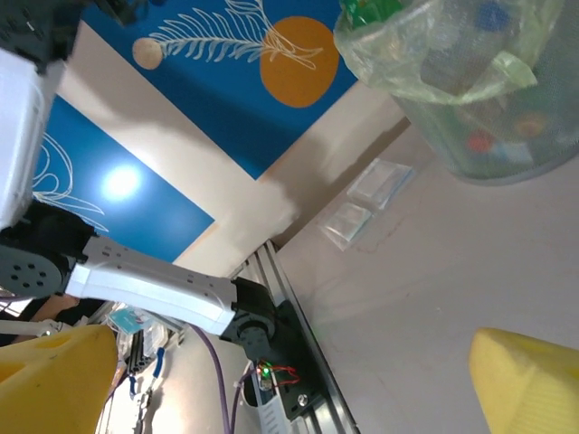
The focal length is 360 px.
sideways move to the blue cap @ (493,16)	Right 18.4 cm
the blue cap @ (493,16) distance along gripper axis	30.2 cm
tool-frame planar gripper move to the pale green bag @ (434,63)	Right 14.4 cm / up 5.0 cm
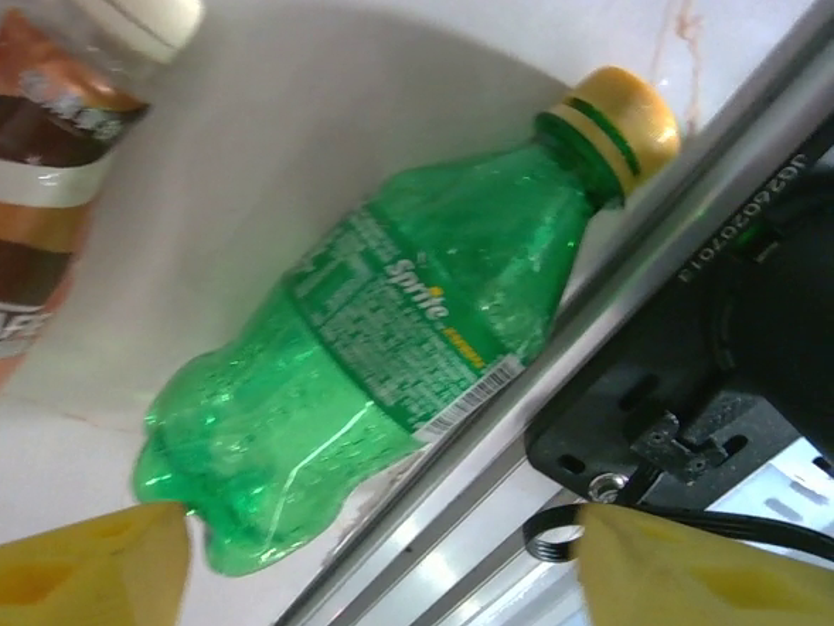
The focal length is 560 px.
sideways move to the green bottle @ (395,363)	Right 0.2 cm
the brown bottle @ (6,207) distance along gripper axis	6.2 cm
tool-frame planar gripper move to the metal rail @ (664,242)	Right 8.6 cm / up 2.1 cm
